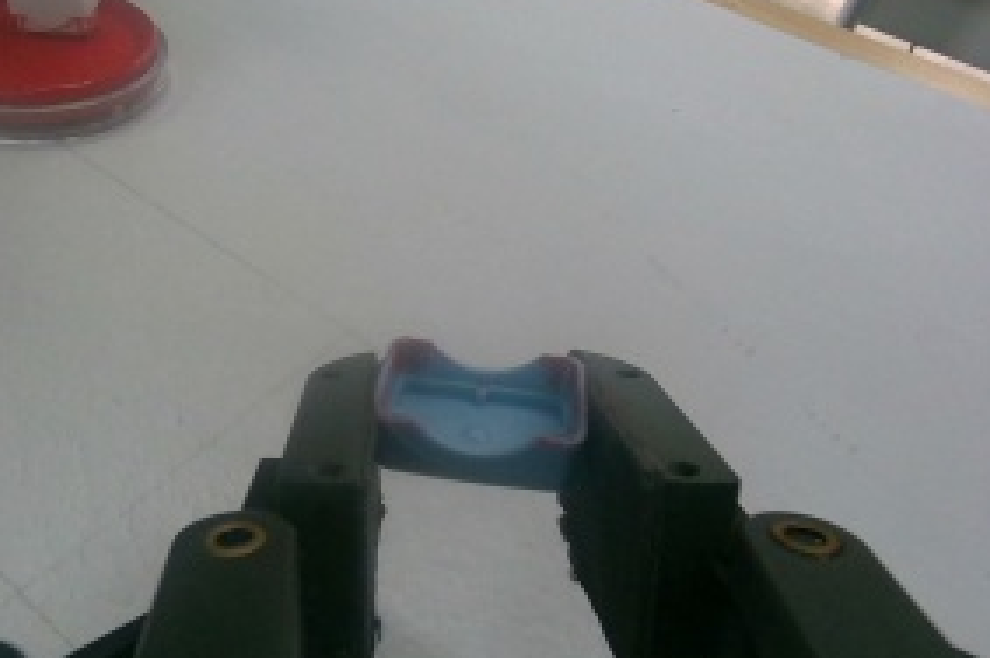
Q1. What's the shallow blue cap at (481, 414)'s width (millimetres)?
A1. 13 millimetres.

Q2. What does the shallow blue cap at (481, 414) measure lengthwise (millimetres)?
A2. 22 millimetres.

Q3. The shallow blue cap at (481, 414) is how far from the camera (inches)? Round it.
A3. 3 inches.

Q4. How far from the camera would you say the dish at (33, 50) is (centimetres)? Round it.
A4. 23 centimetres.

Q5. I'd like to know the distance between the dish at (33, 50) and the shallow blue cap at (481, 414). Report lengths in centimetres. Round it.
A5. 22 centimetres.

